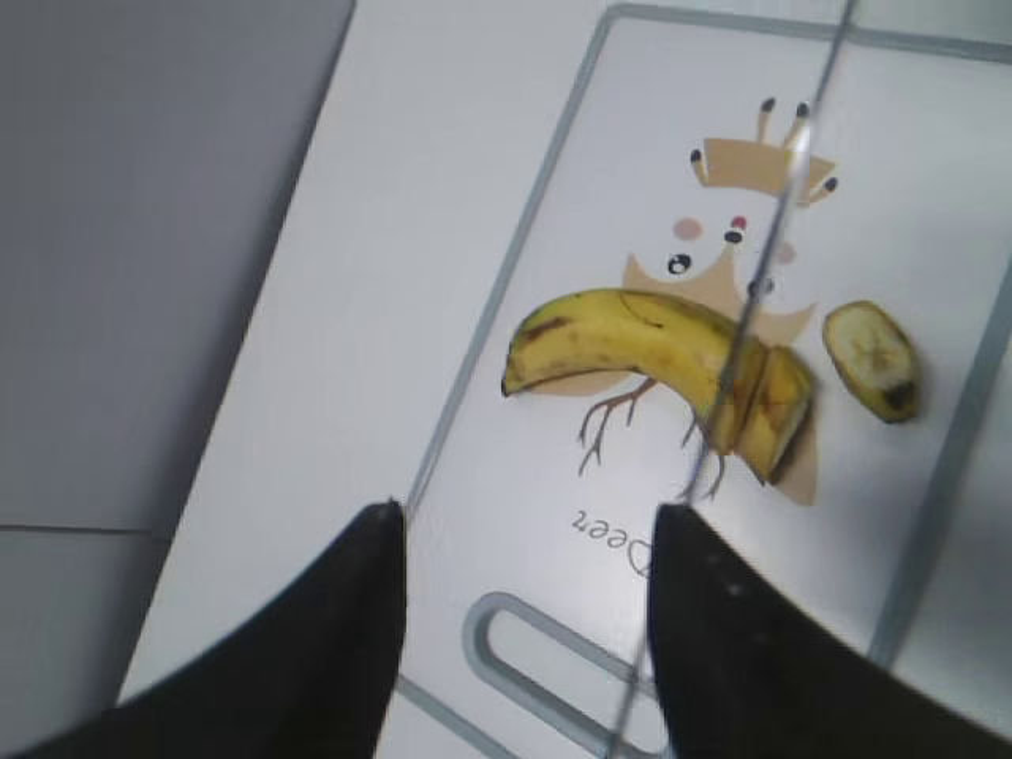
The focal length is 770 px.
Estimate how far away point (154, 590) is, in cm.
50.4
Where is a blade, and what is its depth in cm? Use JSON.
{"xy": [799, 158], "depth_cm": 35.9}
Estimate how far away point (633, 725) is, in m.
0.34
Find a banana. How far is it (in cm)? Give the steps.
Pixel: (873, 354)
Edges: (845, 306), (908, 418)
Size in the image = √((908 - 845)² + (418 - 306)²) = 129 px
Physical size ≈ 5.3 cm
Depth = focal length · physical size / size in the image = 770 · 5.3 / 129 = 31.6 cm
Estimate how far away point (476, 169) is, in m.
0.44
